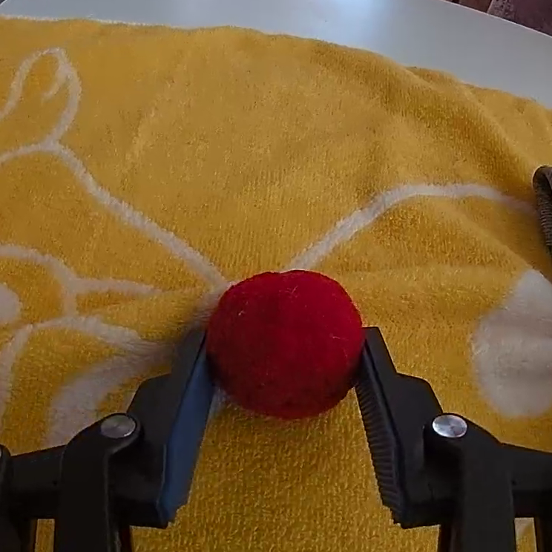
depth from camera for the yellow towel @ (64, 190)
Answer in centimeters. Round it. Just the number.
16

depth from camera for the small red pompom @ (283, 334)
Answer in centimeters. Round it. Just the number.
10

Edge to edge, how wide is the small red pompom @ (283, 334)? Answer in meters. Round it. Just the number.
0.04

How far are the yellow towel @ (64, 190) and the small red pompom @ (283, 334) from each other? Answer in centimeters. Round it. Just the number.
11

